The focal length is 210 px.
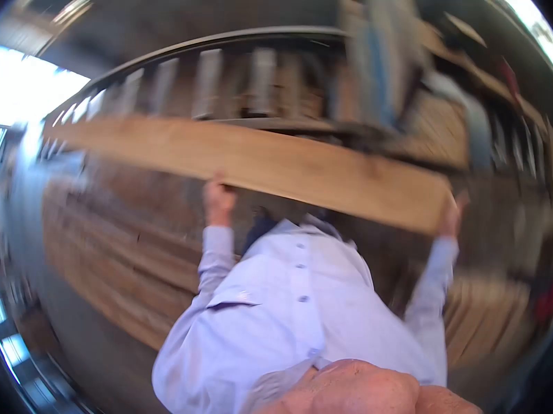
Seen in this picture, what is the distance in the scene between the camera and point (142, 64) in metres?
0.630

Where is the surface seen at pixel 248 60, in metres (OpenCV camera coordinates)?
(-0.097, -0.517, 0.615)

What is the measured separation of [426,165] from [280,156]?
0.477m

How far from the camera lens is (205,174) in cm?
57.5

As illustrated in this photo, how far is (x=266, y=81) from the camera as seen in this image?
61.6 centimetres

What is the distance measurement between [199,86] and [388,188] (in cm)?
68.6

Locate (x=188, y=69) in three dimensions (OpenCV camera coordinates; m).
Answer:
(-0.329, -0.515, 0.621)

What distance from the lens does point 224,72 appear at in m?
0.622

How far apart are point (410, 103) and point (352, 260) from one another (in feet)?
1.205

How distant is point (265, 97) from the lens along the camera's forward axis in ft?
2.015

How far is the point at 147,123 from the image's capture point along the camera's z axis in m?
0.646

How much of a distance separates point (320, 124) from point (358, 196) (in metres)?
0.244

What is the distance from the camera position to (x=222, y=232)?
0.540m

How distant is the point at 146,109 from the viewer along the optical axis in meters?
0.648

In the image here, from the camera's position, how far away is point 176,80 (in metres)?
0.627

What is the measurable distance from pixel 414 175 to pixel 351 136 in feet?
0.744

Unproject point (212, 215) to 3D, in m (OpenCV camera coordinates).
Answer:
(-0.168, 0.023, 0.546)
